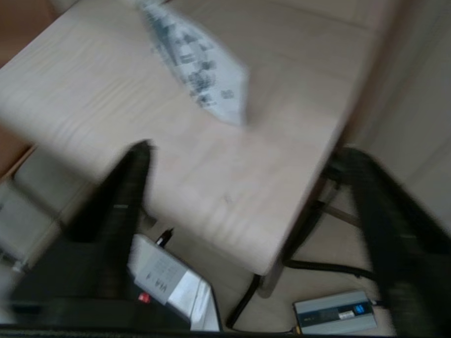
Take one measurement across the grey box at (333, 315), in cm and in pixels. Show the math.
True size ~ 23.8 cm
Endpoints: (297, 323), (372, 307)
Size in the image = sqrt((372 - 297)**2 + (323 - 307)**2) = 77 px
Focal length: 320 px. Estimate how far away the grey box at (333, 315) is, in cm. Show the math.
Depth = focal length * true size / size in the image = 320 * 23.8 / 77 = 98.9 cm
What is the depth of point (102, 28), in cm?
50.5
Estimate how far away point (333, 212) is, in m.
1.108
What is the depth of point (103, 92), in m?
0.445
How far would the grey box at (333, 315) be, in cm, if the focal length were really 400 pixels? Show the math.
Depth = focal length * true size / size in the image = 400 * 23.8 / 77 = 123.6 cm
